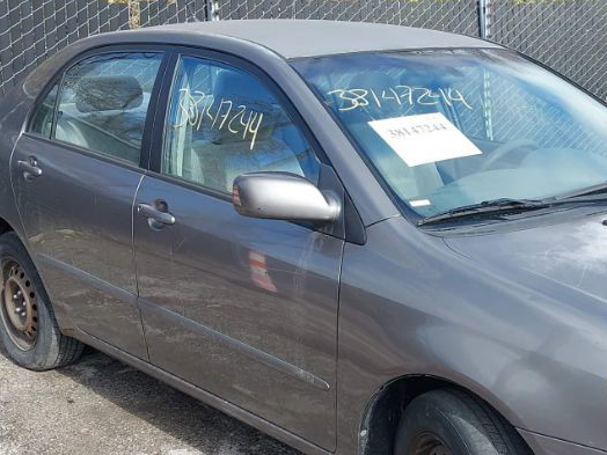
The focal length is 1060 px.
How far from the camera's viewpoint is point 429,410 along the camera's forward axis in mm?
2878

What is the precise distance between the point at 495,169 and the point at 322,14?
5.11 m

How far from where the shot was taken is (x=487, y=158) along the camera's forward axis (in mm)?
3485

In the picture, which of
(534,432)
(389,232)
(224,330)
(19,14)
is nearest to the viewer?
(534,432)

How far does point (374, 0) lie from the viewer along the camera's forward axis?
846 centimetres

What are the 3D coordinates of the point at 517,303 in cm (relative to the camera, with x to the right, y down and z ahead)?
(56, 20, 272)

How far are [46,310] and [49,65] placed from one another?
111 cm

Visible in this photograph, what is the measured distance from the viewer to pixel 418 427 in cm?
294

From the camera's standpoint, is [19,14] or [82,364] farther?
[19,14]

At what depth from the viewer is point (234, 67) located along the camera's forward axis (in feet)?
12.7

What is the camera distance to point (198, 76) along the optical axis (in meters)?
4.00

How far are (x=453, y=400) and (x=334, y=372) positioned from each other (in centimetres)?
50

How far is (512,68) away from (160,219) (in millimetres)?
1478

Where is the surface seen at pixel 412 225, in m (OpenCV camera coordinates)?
(0.32, -0.01, 3.11)

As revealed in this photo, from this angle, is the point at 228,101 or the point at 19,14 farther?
the point at 19,14

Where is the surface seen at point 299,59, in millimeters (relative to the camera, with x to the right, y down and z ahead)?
(-9, -574, 3723)

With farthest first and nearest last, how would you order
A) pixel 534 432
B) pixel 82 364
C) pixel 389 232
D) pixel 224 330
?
pixel 82 364 → pixel 224 330 → pixel 389 232 → pixel 534 432

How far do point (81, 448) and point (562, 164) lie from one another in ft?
7.26

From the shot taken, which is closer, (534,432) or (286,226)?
(534,432)

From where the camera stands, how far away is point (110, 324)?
4371mm

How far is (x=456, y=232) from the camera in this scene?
3.09 m

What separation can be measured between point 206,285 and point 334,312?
0.68 meters

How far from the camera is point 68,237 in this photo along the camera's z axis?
4.51 metres
